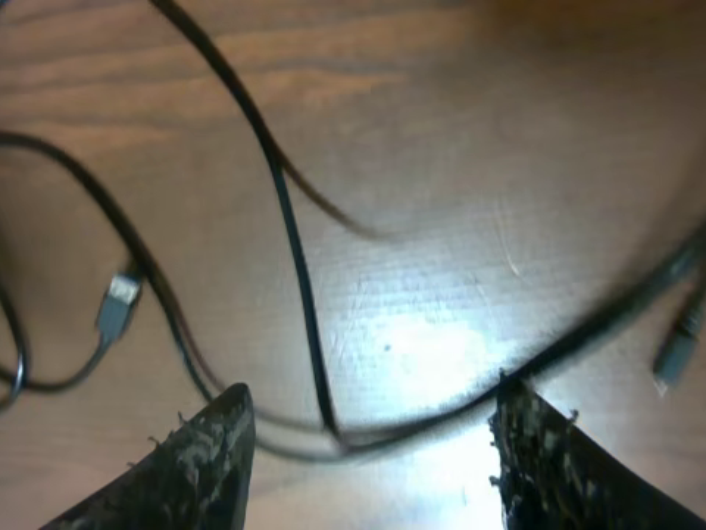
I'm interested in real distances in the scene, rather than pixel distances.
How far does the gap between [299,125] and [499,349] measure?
12.6cm

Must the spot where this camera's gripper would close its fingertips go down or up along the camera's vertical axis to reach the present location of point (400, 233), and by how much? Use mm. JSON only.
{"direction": "up", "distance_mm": 48}

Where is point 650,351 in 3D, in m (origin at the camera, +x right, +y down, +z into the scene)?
(0.118, 0.034, 0.185)

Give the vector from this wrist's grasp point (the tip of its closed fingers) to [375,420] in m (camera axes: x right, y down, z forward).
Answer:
(0.009, 0.040, 0.134)

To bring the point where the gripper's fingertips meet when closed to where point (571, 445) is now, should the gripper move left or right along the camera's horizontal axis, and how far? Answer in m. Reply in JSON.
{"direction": "right", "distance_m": 0.028}

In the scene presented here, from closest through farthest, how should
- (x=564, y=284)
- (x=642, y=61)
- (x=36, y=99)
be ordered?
(x=642, y=61)
(x=564, y=284)
(x=36, y=99)

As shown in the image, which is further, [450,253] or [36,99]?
[36,99]

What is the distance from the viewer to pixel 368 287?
20.9 cm

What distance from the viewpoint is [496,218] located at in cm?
18.6

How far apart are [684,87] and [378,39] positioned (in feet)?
0.35

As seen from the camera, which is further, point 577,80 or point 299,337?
point 299,337

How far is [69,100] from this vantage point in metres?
0.22

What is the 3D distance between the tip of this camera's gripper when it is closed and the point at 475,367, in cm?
12.4

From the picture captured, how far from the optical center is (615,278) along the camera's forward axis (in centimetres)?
18.0

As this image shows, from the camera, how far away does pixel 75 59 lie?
21.3cm

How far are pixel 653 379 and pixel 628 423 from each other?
23 mm

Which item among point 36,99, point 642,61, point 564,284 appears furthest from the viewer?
point 36,99

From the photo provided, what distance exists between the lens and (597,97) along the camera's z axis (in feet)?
0.54

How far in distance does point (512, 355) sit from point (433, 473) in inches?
2.93

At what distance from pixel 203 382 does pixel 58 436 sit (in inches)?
4.70

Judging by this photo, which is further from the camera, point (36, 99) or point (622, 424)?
point (36, 99)

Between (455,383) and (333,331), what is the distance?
2.35 inches

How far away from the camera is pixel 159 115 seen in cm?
21.1

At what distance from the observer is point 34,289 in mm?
261

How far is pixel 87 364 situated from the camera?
0.27 metres

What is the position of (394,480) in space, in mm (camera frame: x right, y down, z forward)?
(21, 107, 237)

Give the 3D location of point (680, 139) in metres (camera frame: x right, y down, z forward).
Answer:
(0.114, -0.044, 0.161)
